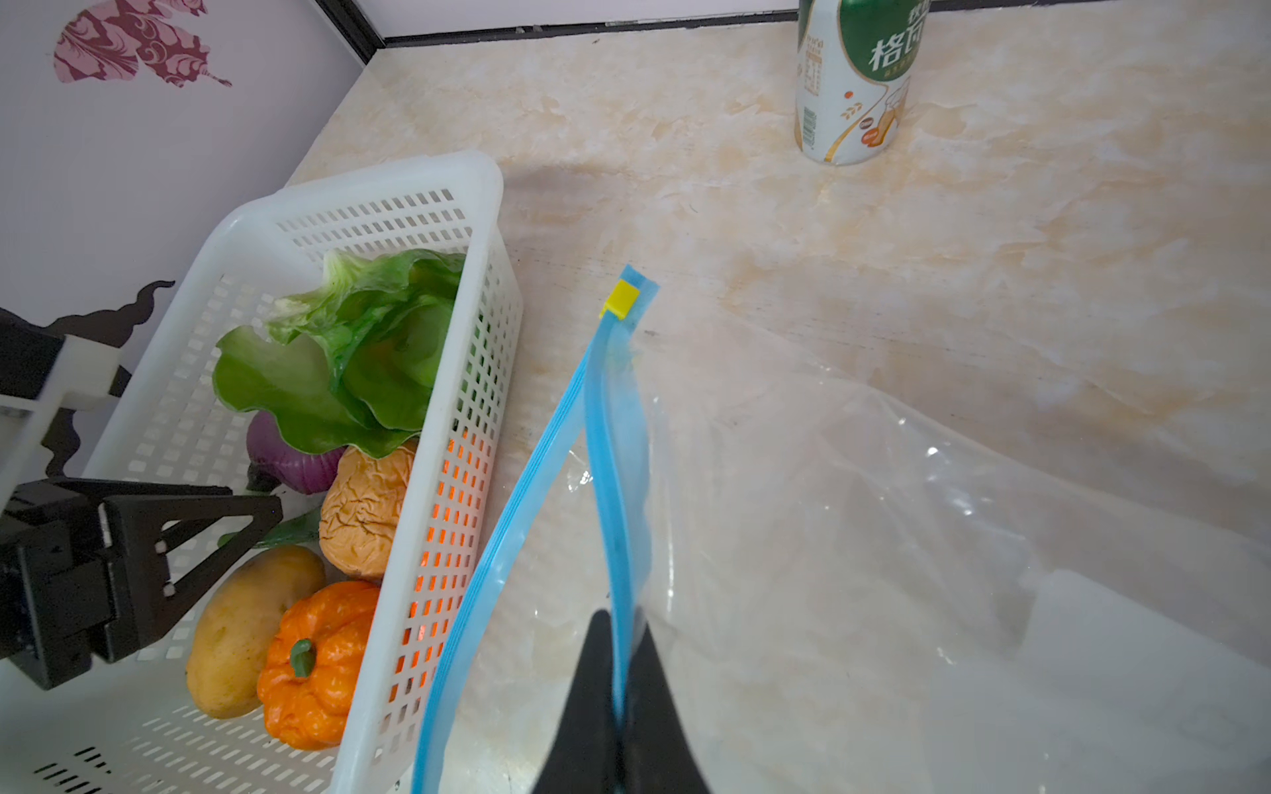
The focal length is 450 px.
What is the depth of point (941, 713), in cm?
19.4
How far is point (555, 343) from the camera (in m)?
0.332
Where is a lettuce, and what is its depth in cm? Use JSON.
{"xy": [341, 370], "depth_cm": 22.6}
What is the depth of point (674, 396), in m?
0.287
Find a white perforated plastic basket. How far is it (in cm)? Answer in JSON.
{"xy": [112, 734], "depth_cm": 25.1}
